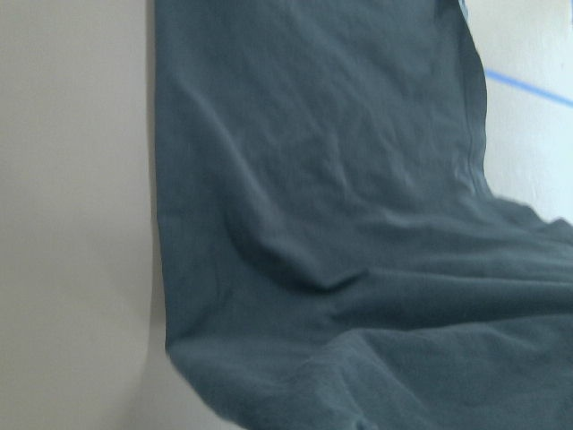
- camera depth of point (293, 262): 31.9 cm
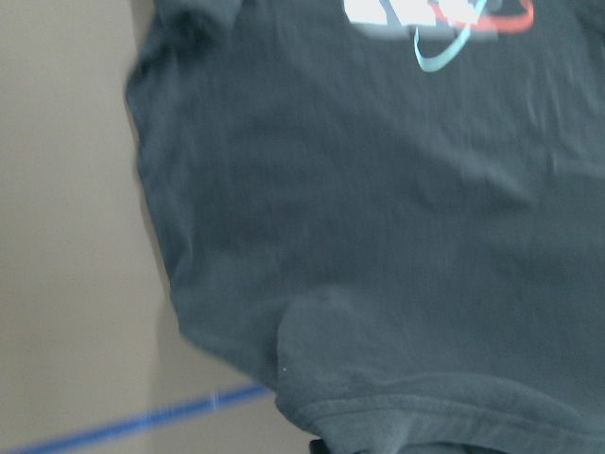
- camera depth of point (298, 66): 35.5 cm
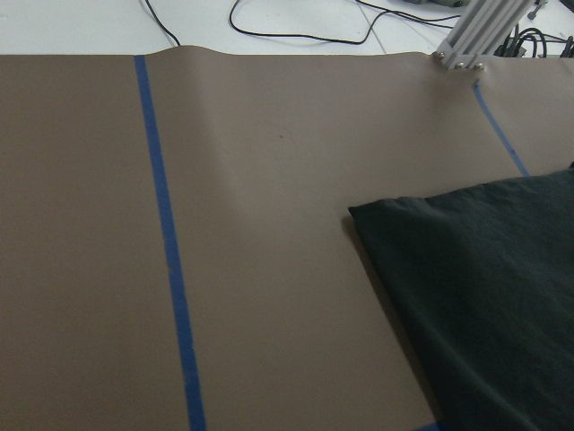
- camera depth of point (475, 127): 49.5 cm
